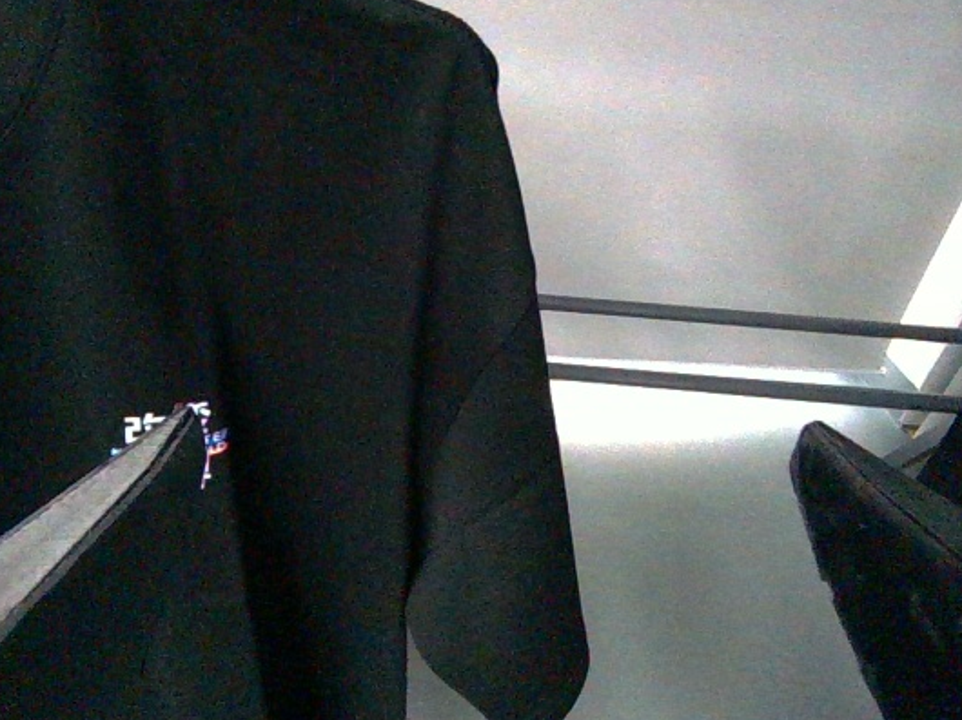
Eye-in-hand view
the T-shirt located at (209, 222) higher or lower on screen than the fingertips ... higher
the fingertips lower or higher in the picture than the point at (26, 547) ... higher
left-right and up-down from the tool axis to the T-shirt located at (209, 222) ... left 0.086 m; down 0.036 m
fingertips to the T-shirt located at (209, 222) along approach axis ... 0.156 m
